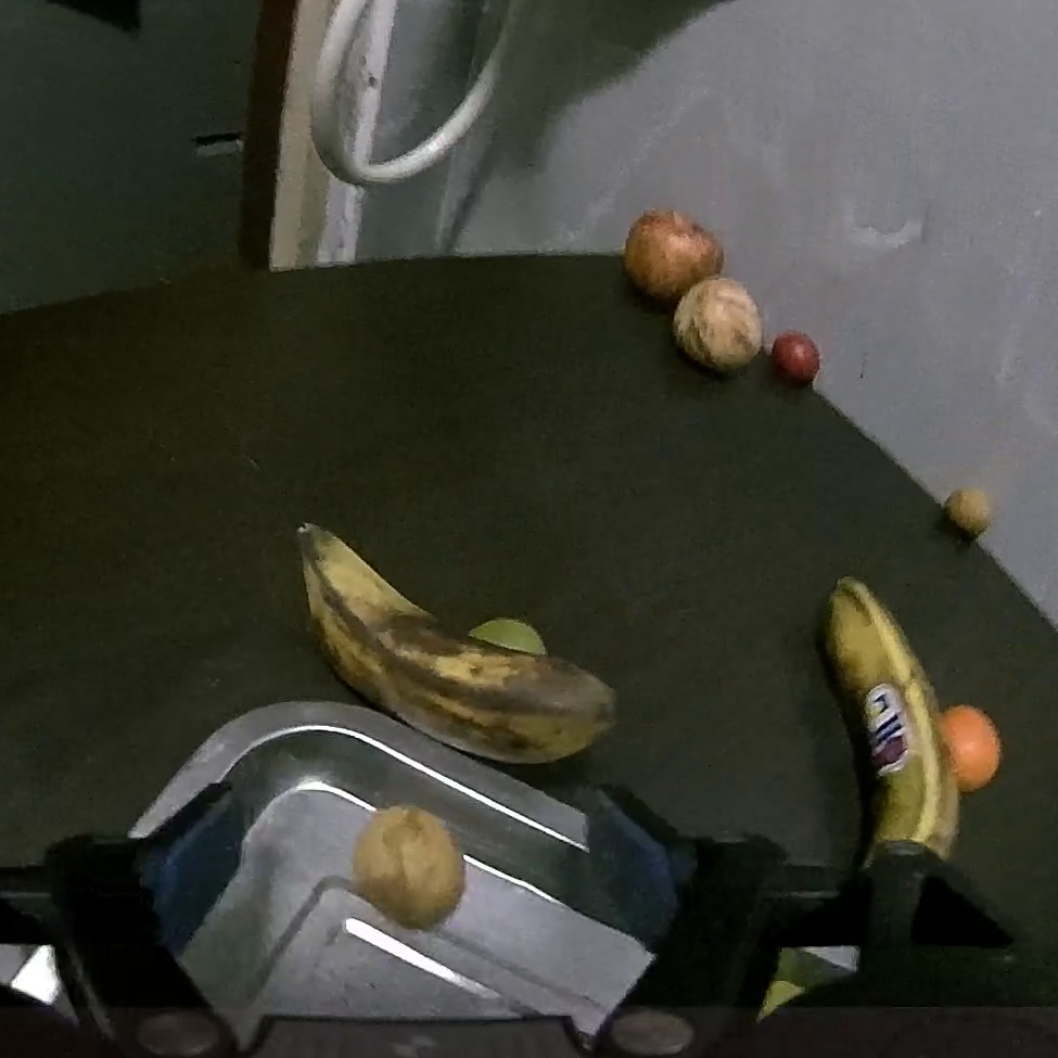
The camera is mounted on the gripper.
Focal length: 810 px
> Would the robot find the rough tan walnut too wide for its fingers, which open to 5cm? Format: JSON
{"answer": false}
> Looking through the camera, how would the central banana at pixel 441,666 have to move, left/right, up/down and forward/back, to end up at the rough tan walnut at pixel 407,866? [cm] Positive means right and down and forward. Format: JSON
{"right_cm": -0.8, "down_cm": 4.6, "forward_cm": -2.3}
